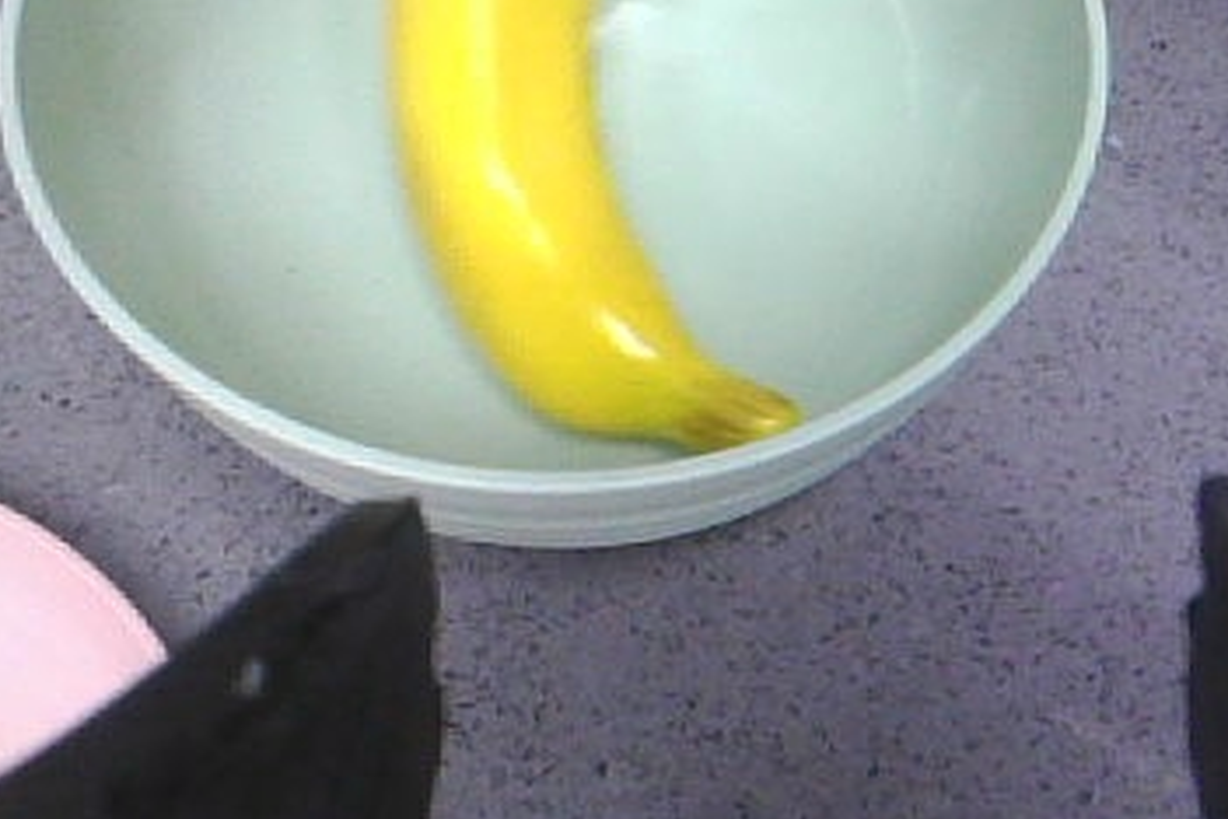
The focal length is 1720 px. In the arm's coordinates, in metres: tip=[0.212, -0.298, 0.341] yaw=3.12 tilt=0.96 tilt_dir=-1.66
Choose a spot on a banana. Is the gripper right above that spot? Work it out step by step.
Banana: at (523, 12)
Going straight down, the gripper lands: below the image
Gap right in the image ≈ -0.038 m
Gap up in the image ≈ 0.177 m
Image right, in the arm's axes = (cos(yaw), sin(yaw)) = (cos(3.12), sin(3.12)) = (-1.000, 0.022)
Image up, in the arm's axes = (-sin(yaw), cos(yaw)) = (-0.022, -1.000)
Move = gap right × image right + gap up × image up = -0.038 × (-1.000, 0.022) + 0.177 × (-0.022, -1.000) = (0.034, -0.178) m
Goal = tip + move = (0.212, -0.298) + (0.034, -0.178) = (0.246, -0.476) m
Length of the move = √(0.034² + (-0.178)²) = 0.181 m
Lined up (within 0.02 m)? 0.181 ≥ 0.02, so no
